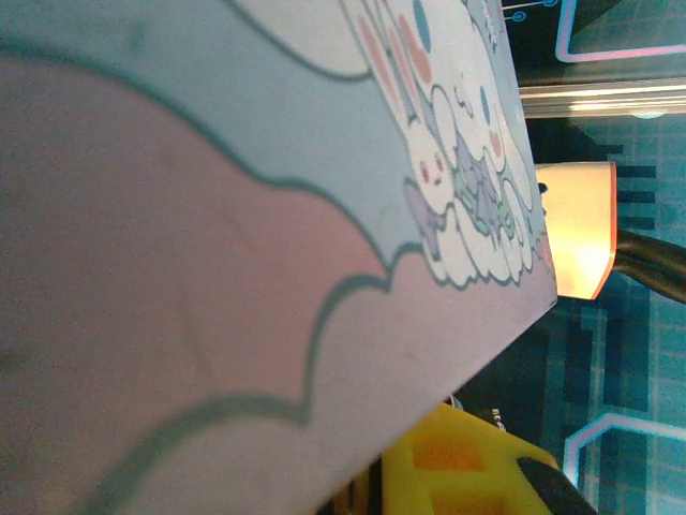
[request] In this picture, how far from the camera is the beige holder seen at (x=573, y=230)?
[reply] 43 cm
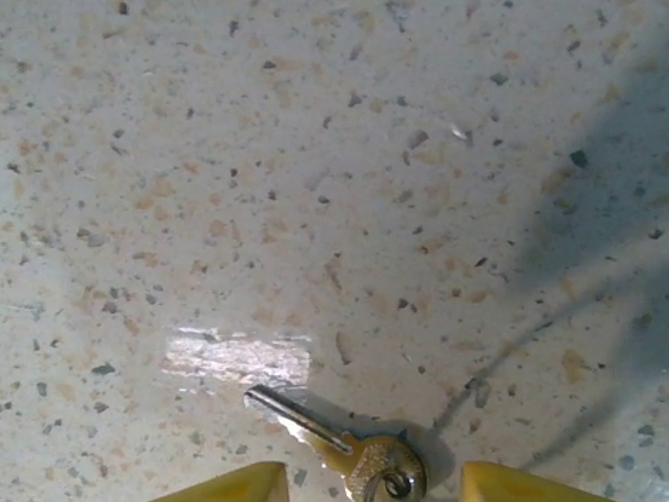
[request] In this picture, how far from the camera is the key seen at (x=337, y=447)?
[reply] 11 cm
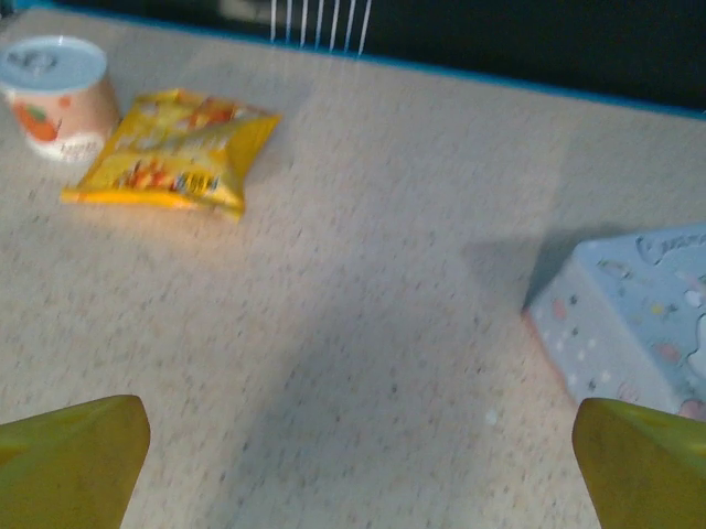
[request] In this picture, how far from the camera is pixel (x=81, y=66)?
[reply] 32 cm
